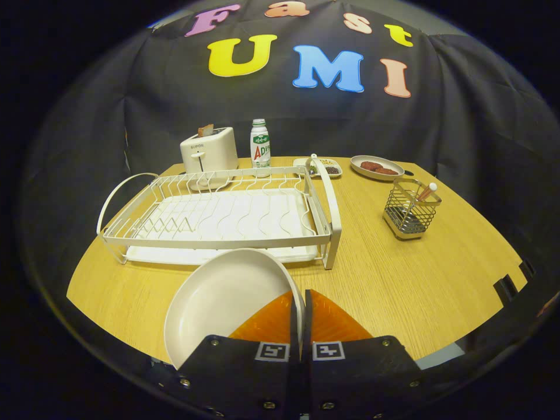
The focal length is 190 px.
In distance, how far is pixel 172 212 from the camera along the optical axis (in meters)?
0.233

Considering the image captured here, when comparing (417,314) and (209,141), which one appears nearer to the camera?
(417,314)

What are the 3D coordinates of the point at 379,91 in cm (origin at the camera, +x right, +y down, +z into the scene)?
(24.8, -37.0, 36.4)

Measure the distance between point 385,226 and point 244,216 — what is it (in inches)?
6.49

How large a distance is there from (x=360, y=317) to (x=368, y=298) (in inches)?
0.78

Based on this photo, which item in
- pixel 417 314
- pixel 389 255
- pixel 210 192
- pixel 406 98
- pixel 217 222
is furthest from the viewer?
pixel 406 98

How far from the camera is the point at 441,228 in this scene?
0.588 feet

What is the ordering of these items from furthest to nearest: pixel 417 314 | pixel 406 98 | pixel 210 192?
pixel 406 98
pixel 210 192
pixel 417 314

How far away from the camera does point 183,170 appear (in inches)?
15.48

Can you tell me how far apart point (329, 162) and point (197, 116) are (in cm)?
35.7

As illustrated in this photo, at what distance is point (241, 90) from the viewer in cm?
37.6

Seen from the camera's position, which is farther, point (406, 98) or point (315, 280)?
point (406, 98)

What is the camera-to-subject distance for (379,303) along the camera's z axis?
11.4 cm

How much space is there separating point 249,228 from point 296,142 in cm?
34.3

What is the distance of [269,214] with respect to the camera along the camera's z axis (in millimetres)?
219

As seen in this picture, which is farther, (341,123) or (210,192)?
(341,123)

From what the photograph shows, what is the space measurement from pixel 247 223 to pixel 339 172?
201 mm

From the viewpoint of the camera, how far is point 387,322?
9.8 centimetres

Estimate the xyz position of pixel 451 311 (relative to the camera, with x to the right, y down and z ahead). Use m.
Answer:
(0.139, 0.098, 0.086)

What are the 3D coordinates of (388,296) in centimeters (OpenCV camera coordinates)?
(8.3, 7.8, 11.8)

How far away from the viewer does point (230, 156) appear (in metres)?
0.286

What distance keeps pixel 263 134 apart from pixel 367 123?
313 mm

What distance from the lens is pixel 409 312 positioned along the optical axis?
9.9 cm
